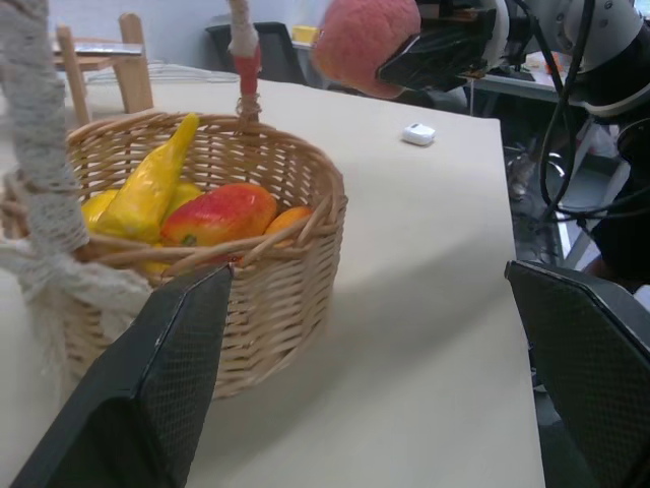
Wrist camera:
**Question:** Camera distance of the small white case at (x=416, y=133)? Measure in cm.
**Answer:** 63.8cm

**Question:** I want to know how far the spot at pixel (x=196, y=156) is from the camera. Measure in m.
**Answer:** 0.320m

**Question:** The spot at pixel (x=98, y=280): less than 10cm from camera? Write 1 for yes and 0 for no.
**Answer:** 0

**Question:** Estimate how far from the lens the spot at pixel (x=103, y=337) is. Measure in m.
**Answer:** 0.170m

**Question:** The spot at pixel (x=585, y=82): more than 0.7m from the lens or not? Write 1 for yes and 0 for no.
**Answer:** 0

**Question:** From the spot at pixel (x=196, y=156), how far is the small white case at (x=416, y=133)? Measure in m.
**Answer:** 0.419m

